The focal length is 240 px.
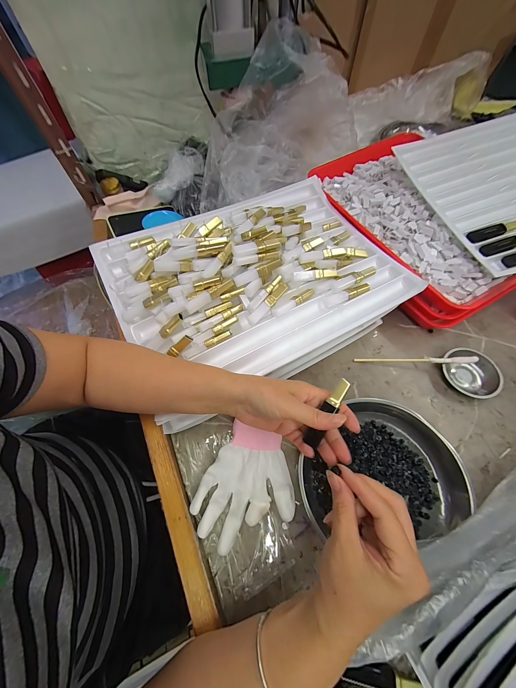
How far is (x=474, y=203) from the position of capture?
17.70 inches

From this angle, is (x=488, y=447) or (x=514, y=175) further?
(x=514, y=175)

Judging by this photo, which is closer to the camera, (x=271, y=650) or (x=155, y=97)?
(x=271, y=650)

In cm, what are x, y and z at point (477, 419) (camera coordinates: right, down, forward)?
(31.9, 11.3, 36.5)

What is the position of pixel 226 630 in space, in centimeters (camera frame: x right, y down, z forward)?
(-3.3, 28.2, 22.5)

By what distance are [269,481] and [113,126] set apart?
2.503 ft

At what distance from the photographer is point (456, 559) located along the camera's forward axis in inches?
9.60

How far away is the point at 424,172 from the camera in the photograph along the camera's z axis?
1.571ft

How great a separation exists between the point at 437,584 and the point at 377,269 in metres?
0.386

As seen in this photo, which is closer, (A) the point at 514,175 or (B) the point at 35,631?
(B) the point at 35,631

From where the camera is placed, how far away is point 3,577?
14.6 centimetres

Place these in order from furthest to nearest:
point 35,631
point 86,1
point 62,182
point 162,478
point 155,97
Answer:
point 62,182, point 155,97, point 86,1, point 162,478, point 35,631

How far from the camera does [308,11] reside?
0.517 metres

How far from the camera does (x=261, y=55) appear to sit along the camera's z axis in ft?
1.414

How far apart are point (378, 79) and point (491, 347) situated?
0.765 meters

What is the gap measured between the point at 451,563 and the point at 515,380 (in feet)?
1.000

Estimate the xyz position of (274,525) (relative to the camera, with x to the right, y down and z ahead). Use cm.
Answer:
(1.9, 23.5, 30.4)

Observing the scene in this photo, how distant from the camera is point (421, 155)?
1.604 ft

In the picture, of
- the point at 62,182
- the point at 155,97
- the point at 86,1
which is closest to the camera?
the point at 86,1

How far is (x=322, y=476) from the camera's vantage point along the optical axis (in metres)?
0.327

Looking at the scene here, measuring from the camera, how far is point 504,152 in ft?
1.618

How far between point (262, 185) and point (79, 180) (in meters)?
0.402

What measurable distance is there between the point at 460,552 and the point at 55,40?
0.930m
